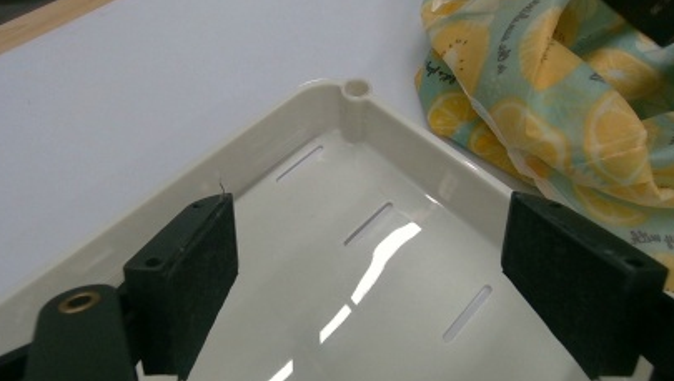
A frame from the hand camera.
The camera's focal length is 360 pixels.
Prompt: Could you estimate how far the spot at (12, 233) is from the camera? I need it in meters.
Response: 0.193

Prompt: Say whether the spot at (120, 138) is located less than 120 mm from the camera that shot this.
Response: No.

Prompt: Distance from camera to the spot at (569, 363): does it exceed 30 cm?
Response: No.

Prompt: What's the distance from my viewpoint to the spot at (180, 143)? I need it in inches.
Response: 8.7

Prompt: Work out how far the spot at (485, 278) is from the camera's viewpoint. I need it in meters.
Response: 0.172

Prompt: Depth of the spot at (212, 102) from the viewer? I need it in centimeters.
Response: 23.7

